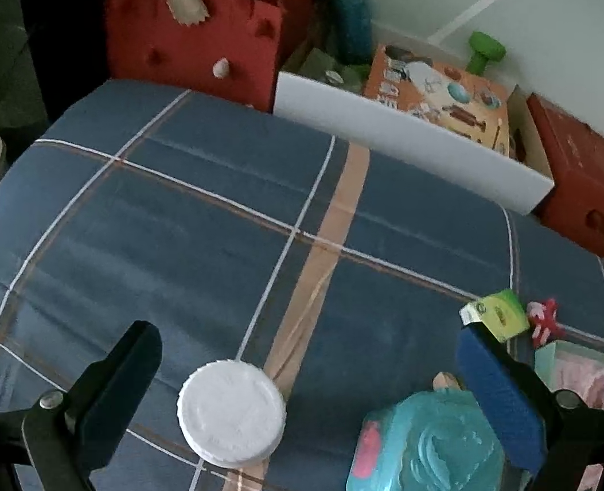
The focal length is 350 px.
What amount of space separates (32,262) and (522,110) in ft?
2.511

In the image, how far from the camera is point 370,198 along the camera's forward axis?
0.359m

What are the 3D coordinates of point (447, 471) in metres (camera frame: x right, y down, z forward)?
(0.077, 0.124, 0.150)

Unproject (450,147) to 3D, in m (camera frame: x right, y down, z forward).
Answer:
(0.188, -0.122, 0.406)

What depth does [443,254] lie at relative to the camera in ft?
1.103

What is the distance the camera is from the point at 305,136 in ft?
1.302

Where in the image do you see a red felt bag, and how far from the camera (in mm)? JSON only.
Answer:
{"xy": [194, 26], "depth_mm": 388}

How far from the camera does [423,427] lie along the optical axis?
0.544 feet

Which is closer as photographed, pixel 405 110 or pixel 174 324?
pixel 174 324

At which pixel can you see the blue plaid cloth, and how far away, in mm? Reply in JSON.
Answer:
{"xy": [222, 232], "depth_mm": 302}

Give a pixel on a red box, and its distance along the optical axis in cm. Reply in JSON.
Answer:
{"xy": [594, 198], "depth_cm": 43.2}

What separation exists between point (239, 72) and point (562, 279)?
498 mm

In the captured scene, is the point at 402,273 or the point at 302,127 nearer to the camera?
the point at 402,273

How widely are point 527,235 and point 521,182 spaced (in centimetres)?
8.0

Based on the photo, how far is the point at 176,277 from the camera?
10.63 inches

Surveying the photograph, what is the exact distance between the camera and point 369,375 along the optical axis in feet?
0.853

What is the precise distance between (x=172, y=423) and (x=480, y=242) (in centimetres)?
34.6

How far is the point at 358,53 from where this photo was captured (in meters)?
0.564

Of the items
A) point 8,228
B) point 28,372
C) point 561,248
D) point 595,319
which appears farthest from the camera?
point 561,248

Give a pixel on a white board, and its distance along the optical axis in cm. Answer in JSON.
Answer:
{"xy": [410, 140], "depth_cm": 41.5}

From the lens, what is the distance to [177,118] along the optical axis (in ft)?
1.220

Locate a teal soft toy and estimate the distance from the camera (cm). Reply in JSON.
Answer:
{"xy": [425, 459], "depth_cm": 15.5}

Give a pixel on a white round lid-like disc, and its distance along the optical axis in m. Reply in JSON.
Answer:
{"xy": [231, 413], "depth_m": 0.145}
